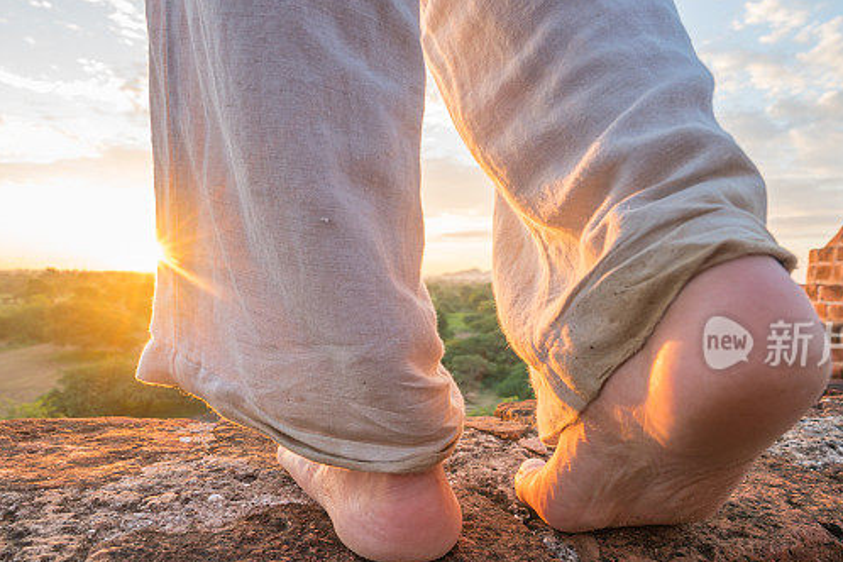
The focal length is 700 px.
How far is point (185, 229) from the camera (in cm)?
49.1
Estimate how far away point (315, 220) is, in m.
0.407
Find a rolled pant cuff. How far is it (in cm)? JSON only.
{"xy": [283, 432], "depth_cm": 45.4}
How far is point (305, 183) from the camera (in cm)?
40.5
